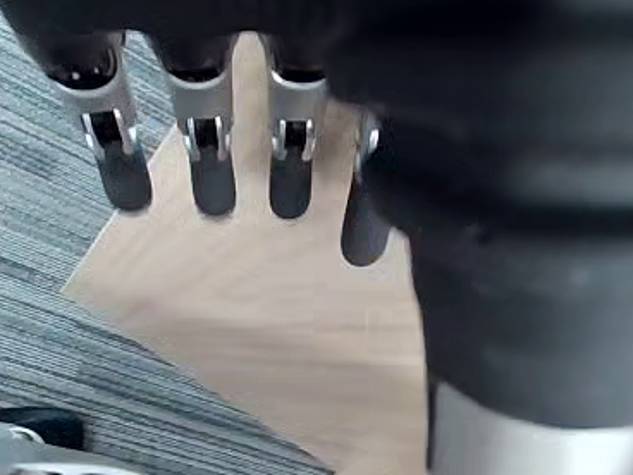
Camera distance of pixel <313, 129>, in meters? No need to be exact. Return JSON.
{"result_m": 0.14}

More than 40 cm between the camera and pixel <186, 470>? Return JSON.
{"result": true}

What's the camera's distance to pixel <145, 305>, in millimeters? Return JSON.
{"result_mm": 337}

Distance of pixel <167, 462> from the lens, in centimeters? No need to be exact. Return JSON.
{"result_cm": 58}

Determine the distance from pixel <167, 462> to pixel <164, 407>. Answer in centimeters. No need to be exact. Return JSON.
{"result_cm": 6}

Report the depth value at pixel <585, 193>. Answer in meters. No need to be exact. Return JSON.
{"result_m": 0.05}

